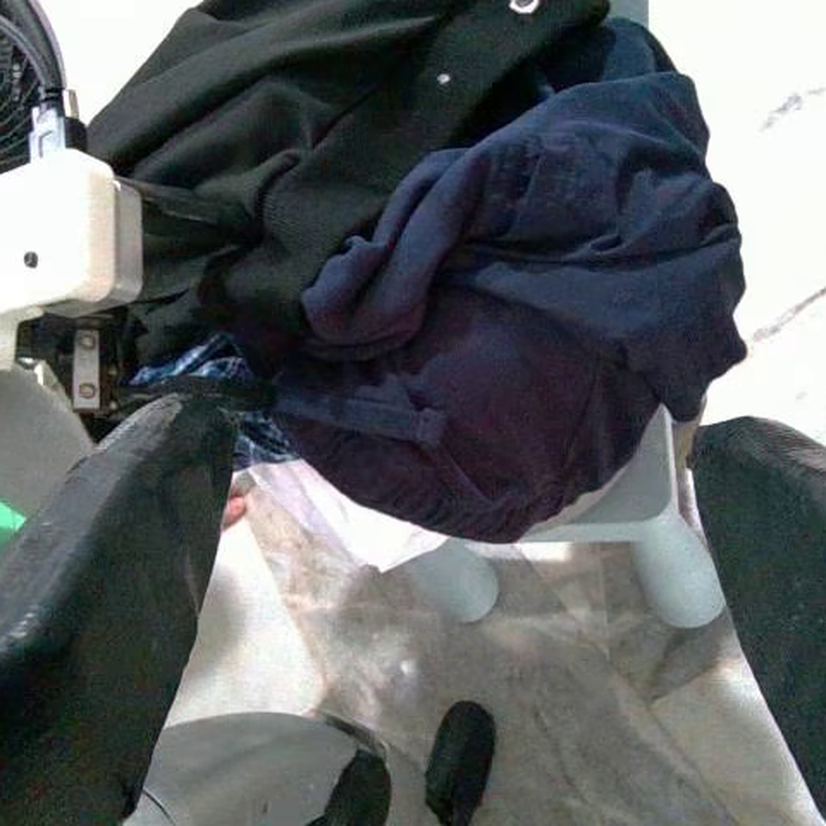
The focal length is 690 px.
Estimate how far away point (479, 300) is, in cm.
29.8
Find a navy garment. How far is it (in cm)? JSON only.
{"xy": [541, 288], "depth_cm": 29.0}
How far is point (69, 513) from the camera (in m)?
0.066
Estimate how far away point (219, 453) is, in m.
0.094
